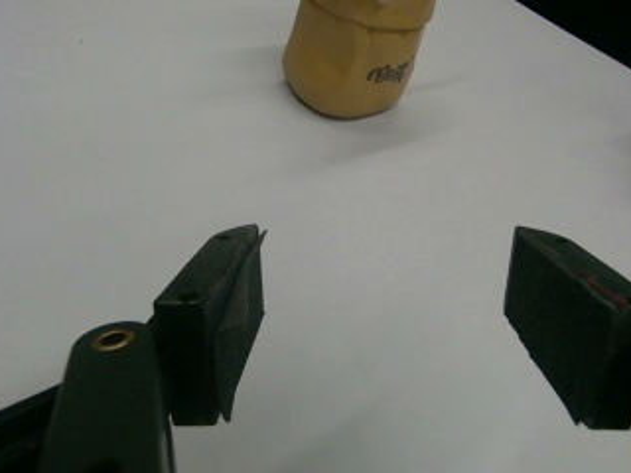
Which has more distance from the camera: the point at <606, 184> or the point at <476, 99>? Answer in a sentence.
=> The more distant is the point at <476, 99>.
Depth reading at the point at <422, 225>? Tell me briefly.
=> About 22.5 centimetres.
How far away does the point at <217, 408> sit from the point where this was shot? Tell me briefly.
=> Looks like 7.7 centimetres.
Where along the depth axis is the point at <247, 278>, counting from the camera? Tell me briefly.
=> About 9.2 centimetres from the camera.
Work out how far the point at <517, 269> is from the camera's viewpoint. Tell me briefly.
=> Around 9.5 centimetres.
